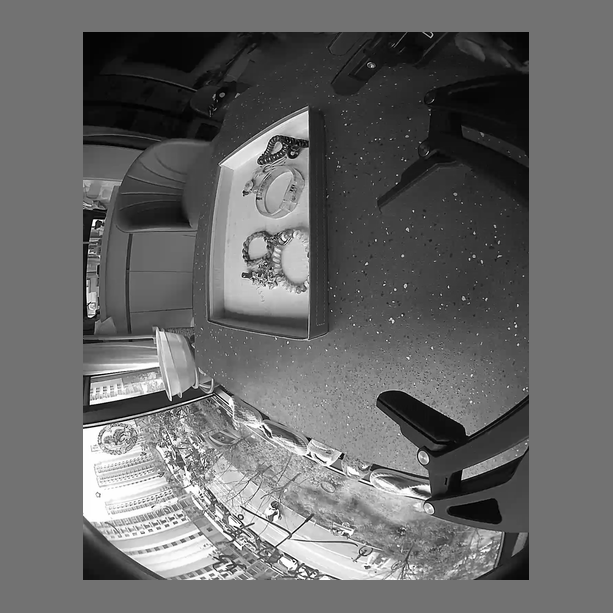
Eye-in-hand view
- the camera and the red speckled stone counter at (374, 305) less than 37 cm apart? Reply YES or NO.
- YES
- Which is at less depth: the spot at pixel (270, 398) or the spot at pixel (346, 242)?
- the spot at pixel (346, 242)
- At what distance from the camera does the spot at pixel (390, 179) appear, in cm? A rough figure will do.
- 18 cm
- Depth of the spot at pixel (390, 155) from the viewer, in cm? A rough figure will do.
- 17 cm
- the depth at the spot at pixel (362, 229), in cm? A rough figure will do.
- 20 cm
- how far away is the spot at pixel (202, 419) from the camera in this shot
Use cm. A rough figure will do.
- 89 cm
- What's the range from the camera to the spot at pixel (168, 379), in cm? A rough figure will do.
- 76 cm
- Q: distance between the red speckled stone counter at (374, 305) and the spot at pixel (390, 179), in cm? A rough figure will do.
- 13 cm
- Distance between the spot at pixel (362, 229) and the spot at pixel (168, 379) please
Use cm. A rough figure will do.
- 102 cm
